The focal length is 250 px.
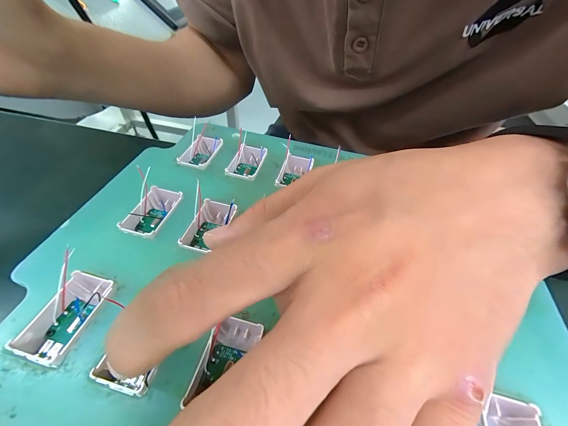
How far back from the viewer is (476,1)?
0.161 metres

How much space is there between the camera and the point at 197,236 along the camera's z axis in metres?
0.132

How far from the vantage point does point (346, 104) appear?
271 mm

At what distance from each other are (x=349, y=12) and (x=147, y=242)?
0.681 ft

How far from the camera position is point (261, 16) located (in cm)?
22.7

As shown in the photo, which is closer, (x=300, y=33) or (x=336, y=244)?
(x=336, y=244)

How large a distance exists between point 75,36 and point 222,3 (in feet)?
0.512

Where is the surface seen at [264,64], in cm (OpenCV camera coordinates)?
(-2.1, -15.6, 26.6)

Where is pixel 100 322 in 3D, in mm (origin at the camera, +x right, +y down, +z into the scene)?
(-69, 41, 95)

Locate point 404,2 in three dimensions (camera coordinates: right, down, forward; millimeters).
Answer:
(82, -143, 171)

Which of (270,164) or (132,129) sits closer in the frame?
(270,164)

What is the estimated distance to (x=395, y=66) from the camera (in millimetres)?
217

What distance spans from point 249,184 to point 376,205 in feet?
0.303

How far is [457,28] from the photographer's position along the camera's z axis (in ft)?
0.583

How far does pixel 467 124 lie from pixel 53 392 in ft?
1.111

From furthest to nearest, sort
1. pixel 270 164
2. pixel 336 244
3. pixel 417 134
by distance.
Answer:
pixel 417 134 > pixel 270 164 > pixel 336 244

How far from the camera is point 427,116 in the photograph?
0.875ft

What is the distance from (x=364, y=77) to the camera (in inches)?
9.26

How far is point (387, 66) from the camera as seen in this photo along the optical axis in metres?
0.218

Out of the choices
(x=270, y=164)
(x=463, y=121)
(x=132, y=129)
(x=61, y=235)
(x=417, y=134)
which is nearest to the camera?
(x=61, y=235)

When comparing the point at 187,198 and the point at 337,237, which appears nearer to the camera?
the point at 337,237

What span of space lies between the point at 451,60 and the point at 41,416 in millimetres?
304

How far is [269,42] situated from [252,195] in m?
0.181
